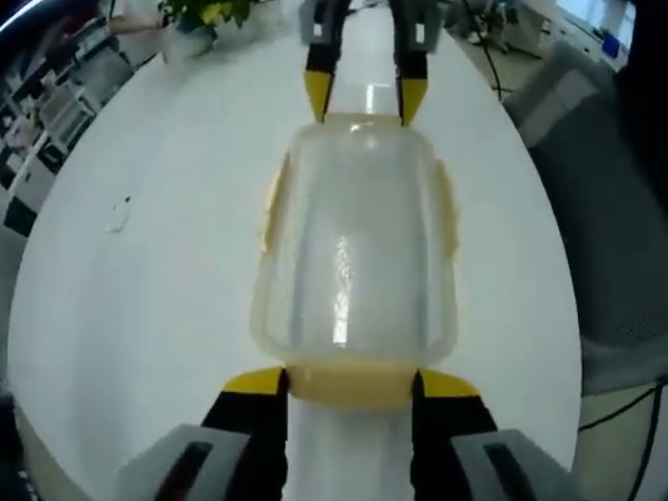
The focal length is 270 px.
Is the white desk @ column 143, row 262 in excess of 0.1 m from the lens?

yes

